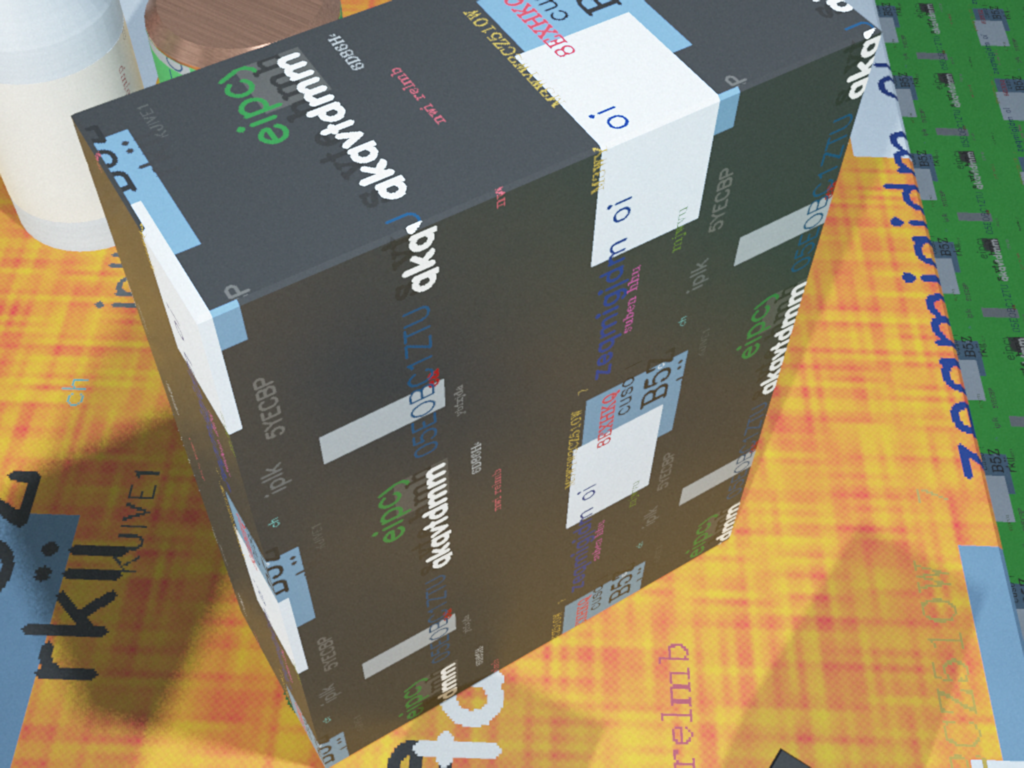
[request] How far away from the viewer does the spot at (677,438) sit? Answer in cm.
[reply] 32.0 centimetres
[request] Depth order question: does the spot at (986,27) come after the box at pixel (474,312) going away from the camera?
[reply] yes
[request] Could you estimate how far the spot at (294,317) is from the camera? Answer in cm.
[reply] 20.6 centimetres
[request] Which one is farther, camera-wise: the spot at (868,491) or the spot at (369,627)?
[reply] the spot at (868,491)
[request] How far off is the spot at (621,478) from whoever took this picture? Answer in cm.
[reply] 31.8 centimetres
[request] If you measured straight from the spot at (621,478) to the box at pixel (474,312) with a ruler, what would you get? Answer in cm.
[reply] 10.0 centimetres
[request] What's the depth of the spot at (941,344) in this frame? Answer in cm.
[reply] 44.3 centimetres
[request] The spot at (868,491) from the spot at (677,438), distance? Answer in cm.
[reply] 11.4 centimetres
